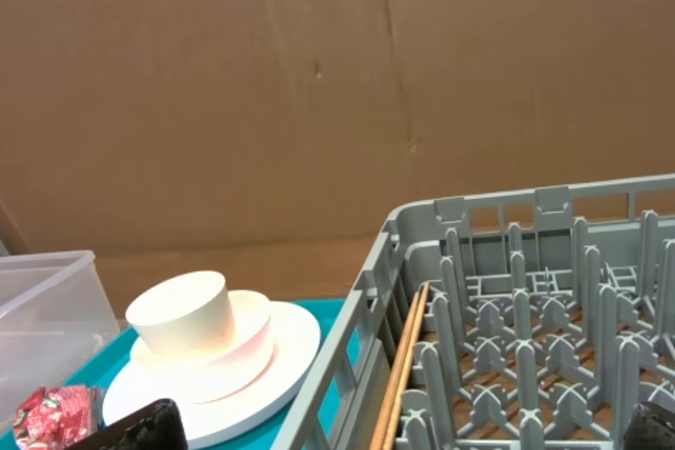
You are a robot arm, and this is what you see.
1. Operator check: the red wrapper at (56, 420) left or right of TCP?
Left for the red wrapper at (56, 420).
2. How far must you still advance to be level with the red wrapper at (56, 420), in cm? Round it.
That'd be 21cm.
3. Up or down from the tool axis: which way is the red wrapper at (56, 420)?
The gripper should go down.
